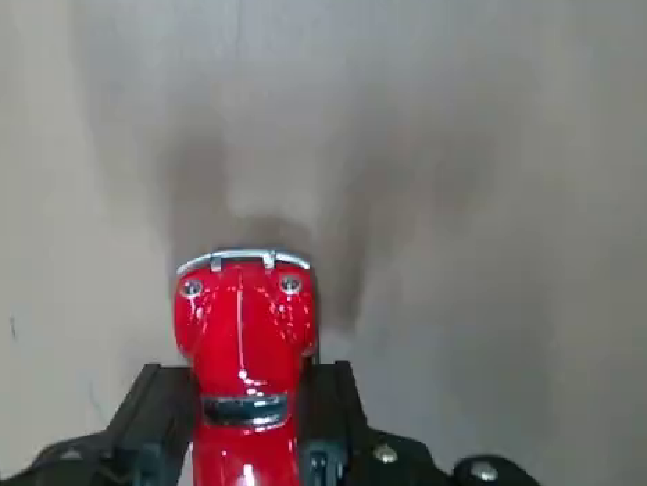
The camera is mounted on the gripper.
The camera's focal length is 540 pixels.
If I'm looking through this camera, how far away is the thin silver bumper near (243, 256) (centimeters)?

16.4 centimeters

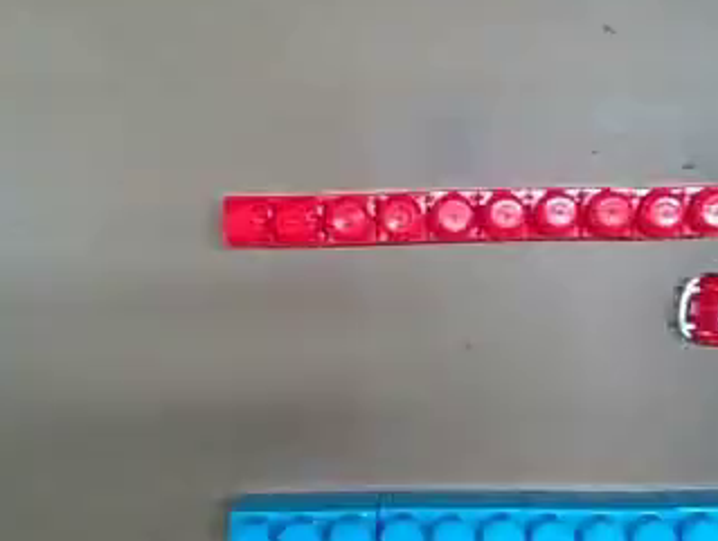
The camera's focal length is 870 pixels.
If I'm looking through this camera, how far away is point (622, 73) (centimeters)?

55.1 centimeters

